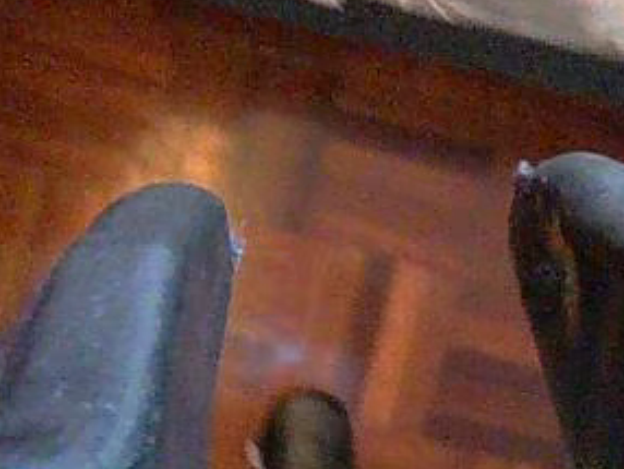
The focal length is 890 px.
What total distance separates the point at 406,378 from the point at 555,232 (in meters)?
0.59

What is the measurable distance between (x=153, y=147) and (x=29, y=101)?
3.88 inches

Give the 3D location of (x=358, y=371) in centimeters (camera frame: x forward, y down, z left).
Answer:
(66.9, 10.7, -3.5)

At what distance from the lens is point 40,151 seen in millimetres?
681

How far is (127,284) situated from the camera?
69 millimetres

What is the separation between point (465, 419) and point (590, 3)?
1.092 feet

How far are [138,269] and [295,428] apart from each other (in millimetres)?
581

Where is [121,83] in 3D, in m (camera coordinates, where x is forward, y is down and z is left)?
(0.681, -0.110, 0.144)

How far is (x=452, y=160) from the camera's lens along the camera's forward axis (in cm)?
66.7

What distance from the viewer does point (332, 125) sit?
0.67 meters

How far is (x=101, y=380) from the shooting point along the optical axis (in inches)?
2.41

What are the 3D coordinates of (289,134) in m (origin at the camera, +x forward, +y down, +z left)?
(0.675, -0.074, 0.018)

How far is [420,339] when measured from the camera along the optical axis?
666mm

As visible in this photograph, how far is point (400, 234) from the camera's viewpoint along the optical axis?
66.8 cm

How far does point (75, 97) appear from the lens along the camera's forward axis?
0.68m

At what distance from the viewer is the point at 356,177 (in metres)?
0.67

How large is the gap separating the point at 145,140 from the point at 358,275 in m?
0.19
